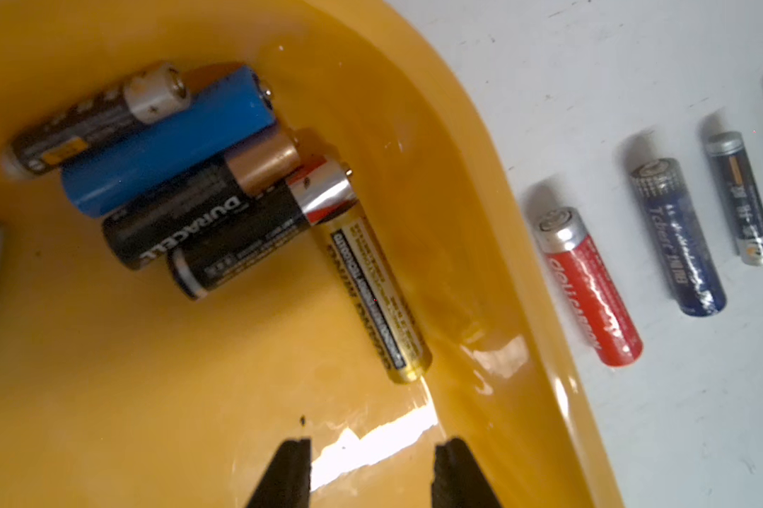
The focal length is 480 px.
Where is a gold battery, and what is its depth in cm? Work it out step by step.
Position in the image: (347, 237)
Edges: (335, 215), (419, 376)
Size in pixels = sqrt((419 - 335)**2 + (376 - 215)**2) = 182 px
Real size ~ 4.8 cm
Depth = focal length * real size / size in pixels = 480 * 4.8 / 182 = 12.7 cm
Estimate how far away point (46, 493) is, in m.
0.123
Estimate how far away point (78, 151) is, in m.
0.109
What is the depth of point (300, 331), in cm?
13.2
